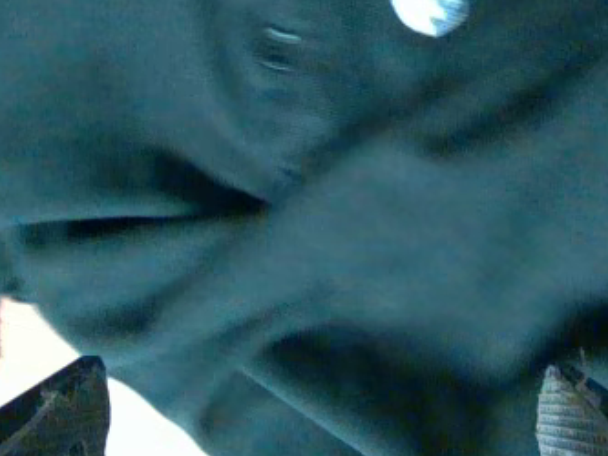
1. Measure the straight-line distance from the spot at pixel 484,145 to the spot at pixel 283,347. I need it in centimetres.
10.2
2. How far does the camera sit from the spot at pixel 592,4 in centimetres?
15.1
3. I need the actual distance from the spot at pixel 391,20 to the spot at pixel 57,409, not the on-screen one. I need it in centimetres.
13.6
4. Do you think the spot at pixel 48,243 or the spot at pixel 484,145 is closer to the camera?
spot at pixel 484,145
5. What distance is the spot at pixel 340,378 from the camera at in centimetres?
21.3
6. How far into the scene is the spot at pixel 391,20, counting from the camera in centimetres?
16.9
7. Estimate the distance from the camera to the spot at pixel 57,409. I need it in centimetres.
8.0
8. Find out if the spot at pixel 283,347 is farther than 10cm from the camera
Yes
